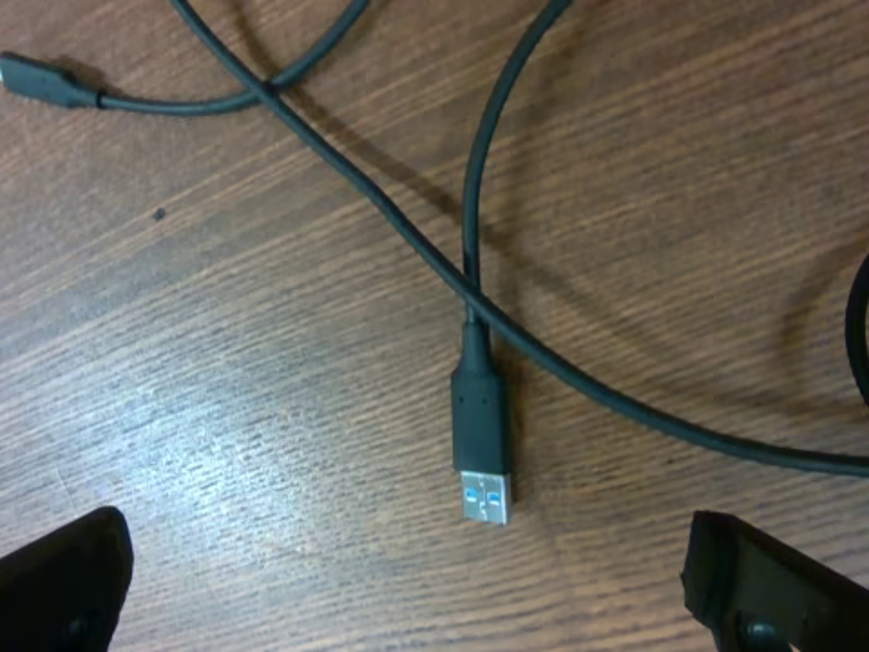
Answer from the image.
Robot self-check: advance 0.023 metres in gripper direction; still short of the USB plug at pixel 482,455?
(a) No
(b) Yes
b
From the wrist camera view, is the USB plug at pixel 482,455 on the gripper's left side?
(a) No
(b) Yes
a
